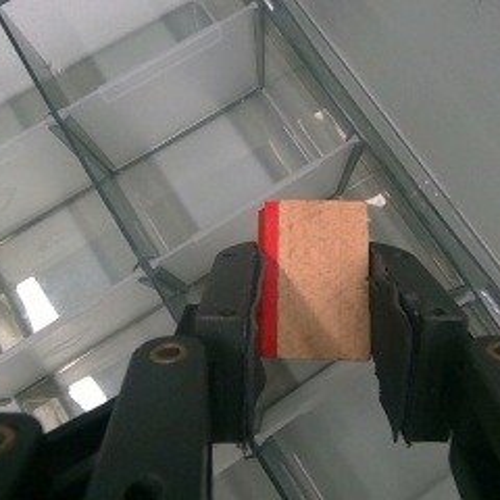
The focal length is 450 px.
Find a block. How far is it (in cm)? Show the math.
Pixel: (323, 280)
Opposite edges: (313, 201), (313, 359)
Size in pixels = 359 − 201 = 158 px
Actual size ≈ 3.0 cm
Distance = focal length × actual size / size in pixels = 450 × 3.0 / 158 = 8.5 cm
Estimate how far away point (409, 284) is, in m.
0.078
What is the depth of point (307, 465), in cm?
14.1
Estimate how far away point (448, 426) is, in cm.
7.3
